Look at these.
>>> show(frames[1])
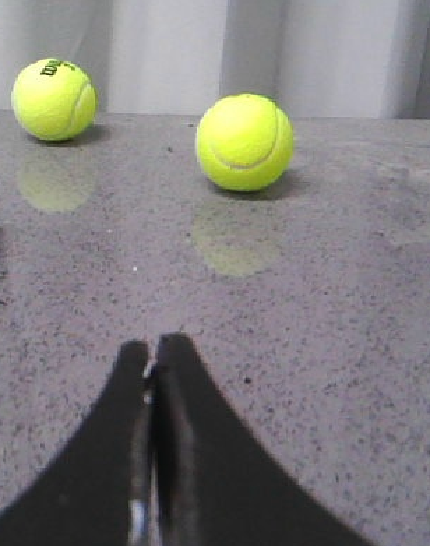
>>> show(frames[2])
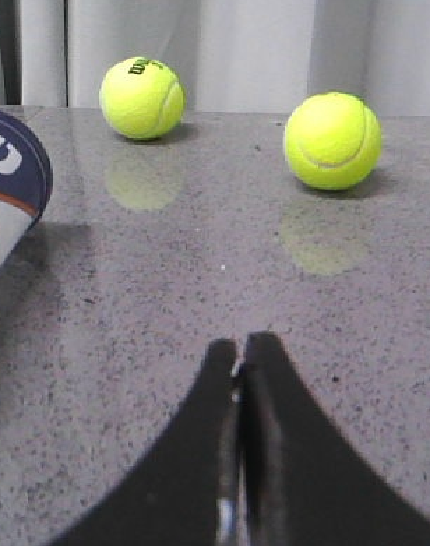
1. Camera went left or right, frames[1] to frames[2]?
left
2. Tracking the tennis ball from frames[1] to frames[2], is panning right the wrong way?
no
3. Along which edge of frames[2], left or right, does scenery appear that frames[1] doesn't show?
left
